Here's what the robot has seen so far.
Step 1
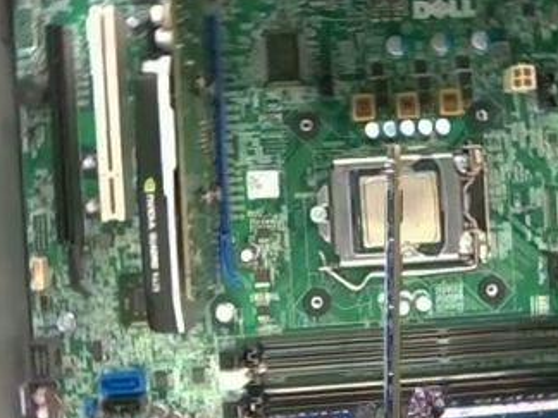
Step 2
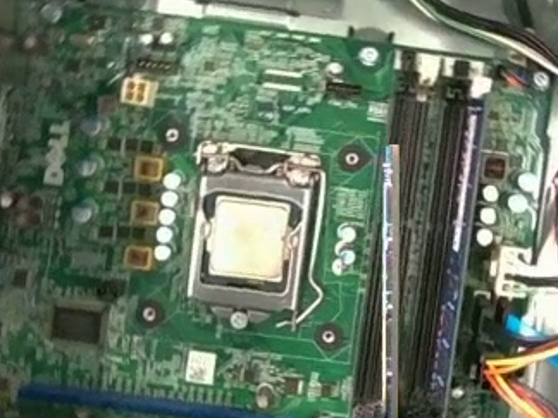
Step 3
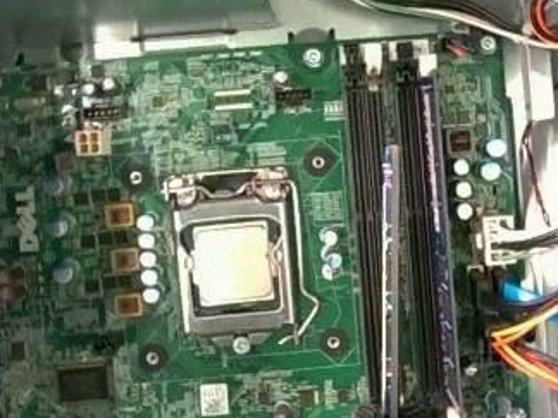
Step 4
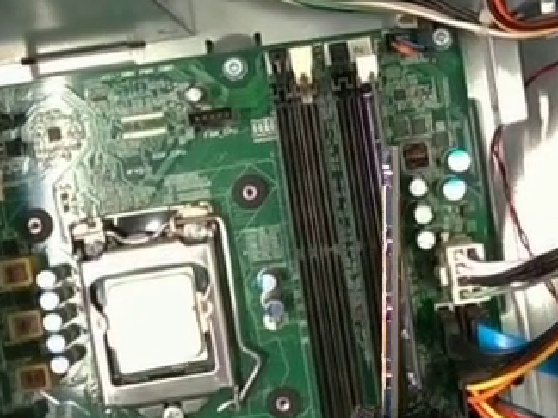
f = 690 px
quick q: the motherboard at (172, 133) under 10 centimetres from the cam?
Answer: nope
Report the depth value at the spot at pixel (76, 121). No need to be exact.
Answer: 24 centimetres
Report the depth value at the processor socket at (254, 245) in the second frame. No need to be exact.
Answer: 28 centimetres
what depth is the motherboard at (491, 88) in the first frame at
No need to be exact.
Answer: 28 centimetres
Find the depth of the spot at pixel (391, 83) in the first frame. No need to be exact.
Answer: 29 centimetres
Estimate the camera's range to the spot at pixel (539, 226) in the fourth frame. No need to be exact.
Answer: 25 centimetres
